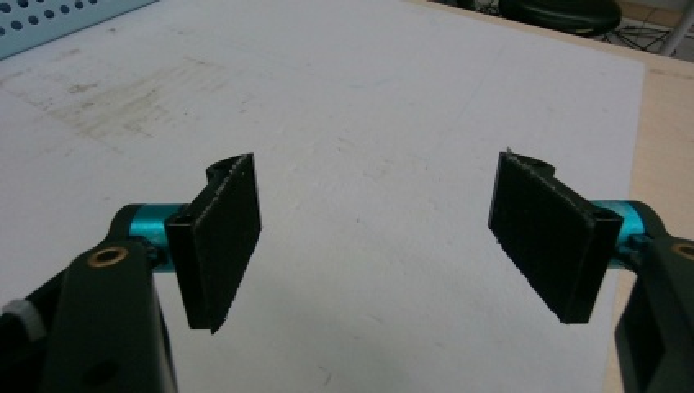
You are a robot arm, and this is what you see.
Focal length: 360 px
I'd like the distance from the camera to the surface at (598, 187). [centimetres] Number only.
=> 23
Distance of the surface at (56, 176) from camera < 50 centimetres? True or false?
=> true
Is the surface at (326, 35) less than 58 centimetres out from the lens? True or false?
=> true
Between the surface at (598, 187) and the surface at (56, 176), how far is it in centimetres? Number only.
=> 36
quick check: the surface at (311, 369) or the surface at (144, 269) closer to cam?
=> surface at (144, 269)
Which is closer to the camera if you compare the surface at (650, 61) and the surface at (282, 336)?
=> surface at (282, 336)
